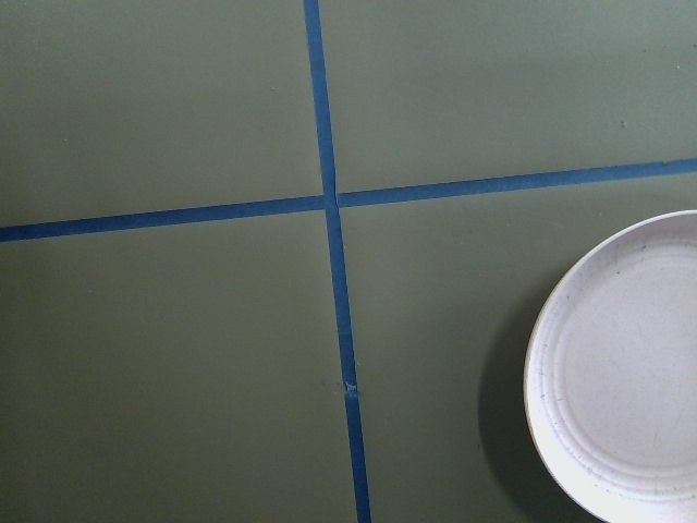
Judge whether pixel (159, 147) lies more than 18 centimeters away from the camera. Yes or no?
yes
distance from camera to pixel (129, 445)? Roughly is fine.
36 centimeters
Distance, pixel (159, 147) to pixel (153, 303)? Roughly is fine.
11 centimeters
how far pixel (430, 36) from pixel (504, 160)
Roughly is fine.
10 centimeters
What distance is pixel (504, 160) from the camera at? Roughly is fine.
35 centimeters
